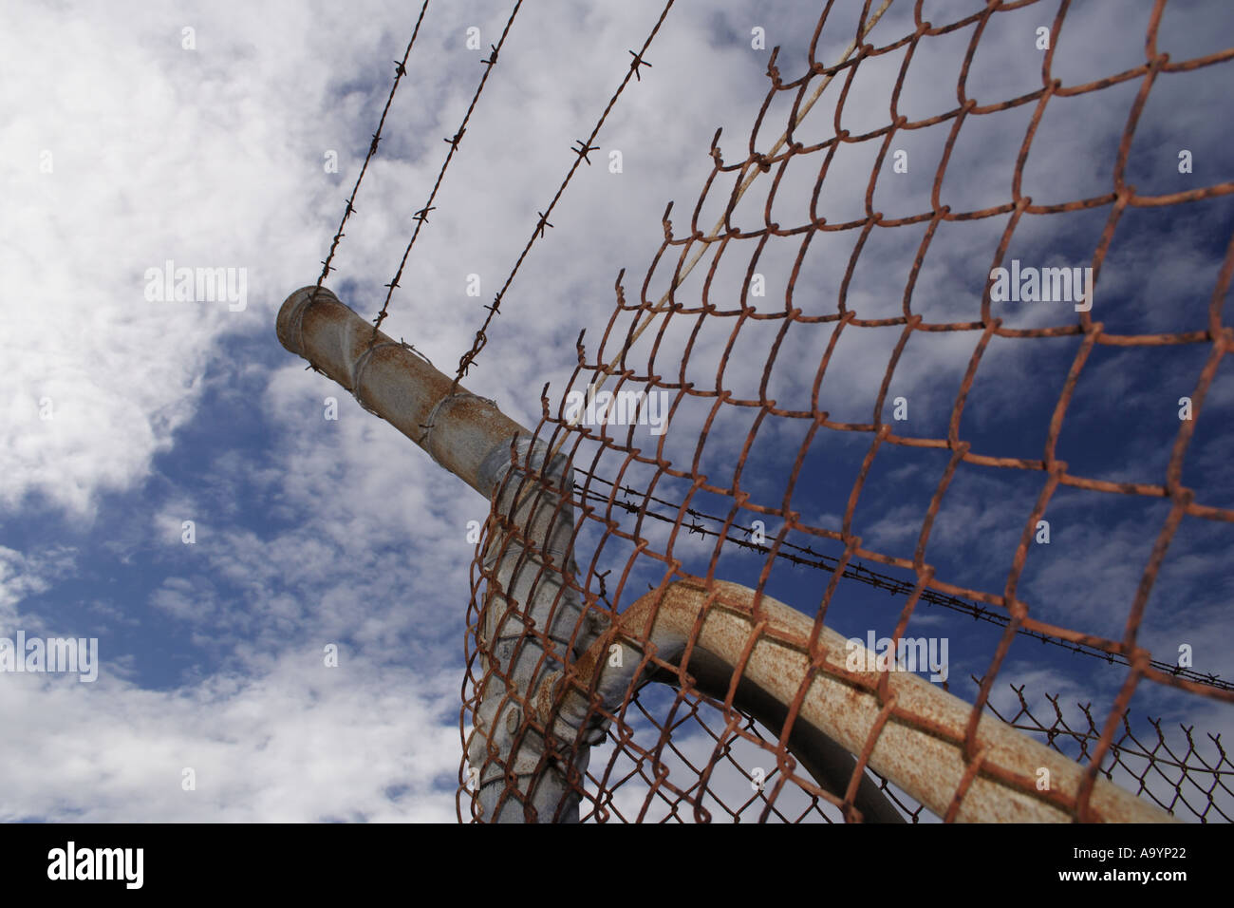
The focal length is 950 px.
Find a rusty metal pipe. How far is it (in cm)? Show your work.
Pixel: (823, 705)
Edge pixels: (606, 635), (1168, 818)
Span in pixels = sqrt((1168 - 606)**2 + (818 - 635)**2) = 591 px
True span ~ 32.0 cm
Depth = focal length * true span / span in pixels = 950 * 32.0 / 591 = 51.4 cm
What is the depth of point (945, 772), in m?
0.43
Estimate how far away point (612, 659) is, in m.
0.67
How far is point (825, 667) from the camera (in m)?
0.48
